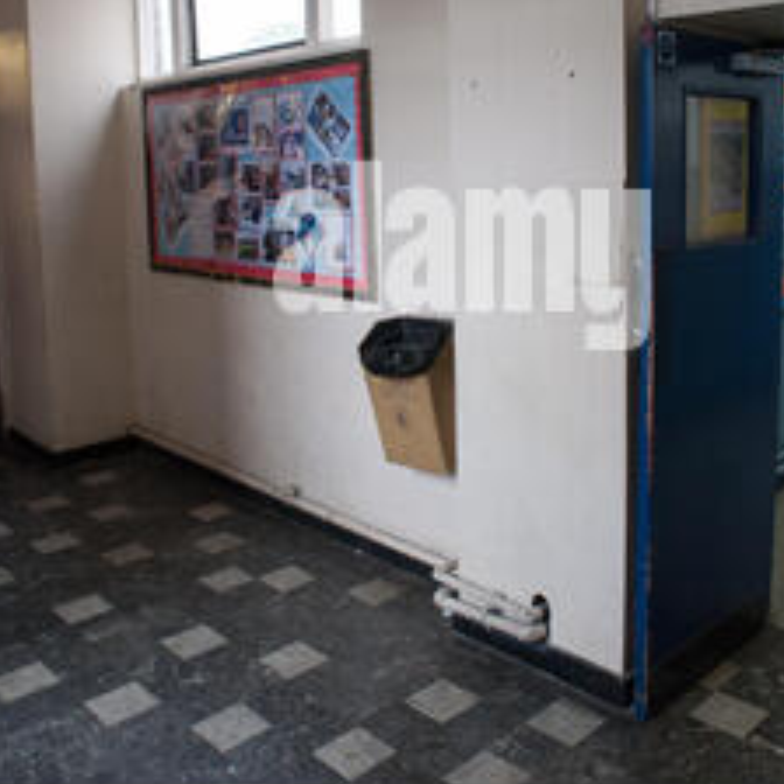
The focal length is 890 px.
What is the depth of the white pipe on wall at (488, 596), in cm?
290.9
